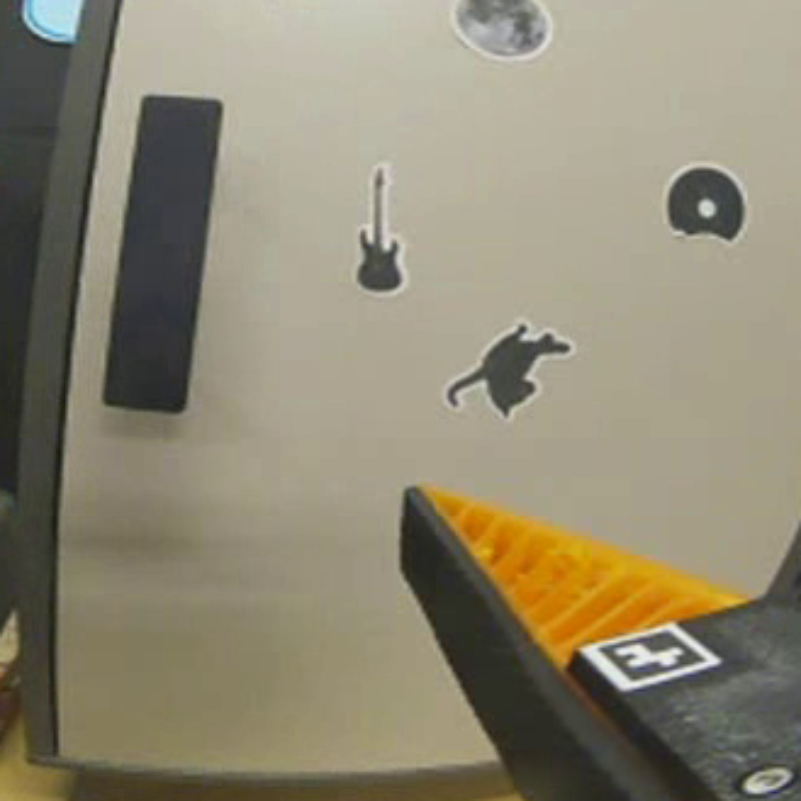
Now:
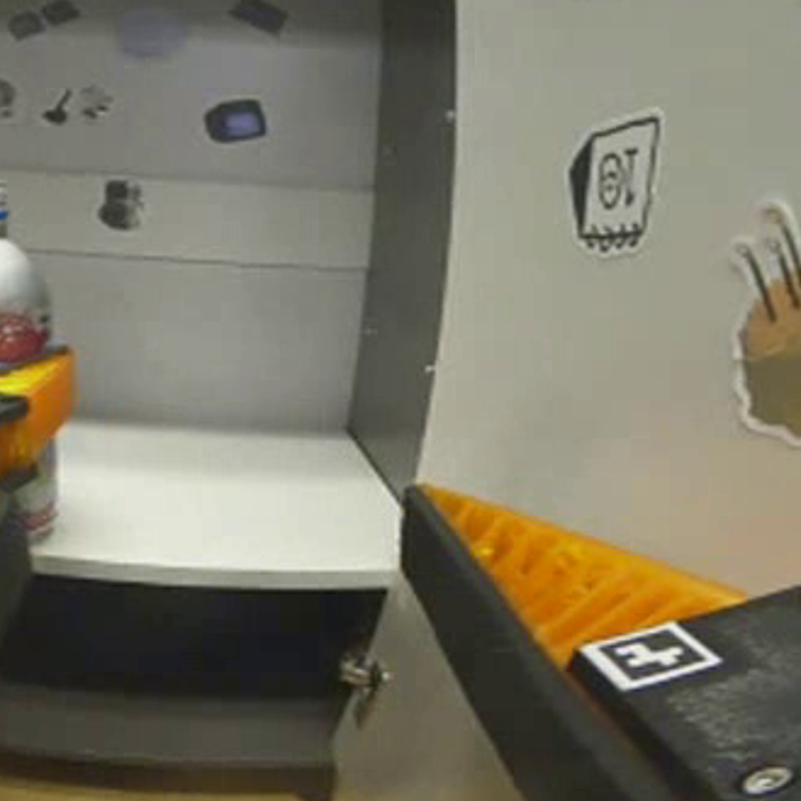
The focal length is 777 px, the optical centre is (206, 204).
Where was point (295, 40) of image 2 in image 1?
hidden
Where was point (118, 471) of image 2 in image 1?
hidden
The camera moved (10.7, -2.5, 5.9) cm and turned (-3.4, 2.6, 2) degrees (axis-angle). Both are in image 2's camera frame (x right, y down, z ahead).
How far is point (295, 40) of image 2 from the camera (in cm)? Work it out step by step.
Match in image 1: hidden, so can't triangulate
Estimated depth ≈ 60.5 cm
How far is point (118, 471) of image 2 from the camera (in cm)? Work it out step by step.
Match in image 1: hidden, so can't triangulate
Estimated depth ≈ 46.3 cm
